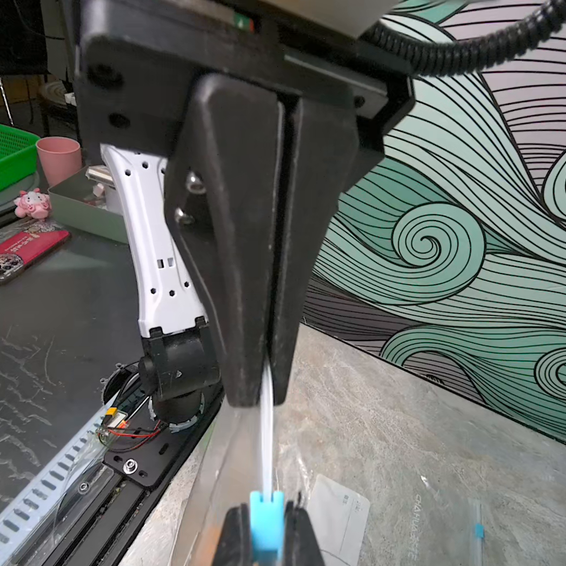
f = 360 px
Input: Give the pixel coordinates of a blue slider.
Output: x=265, y=524
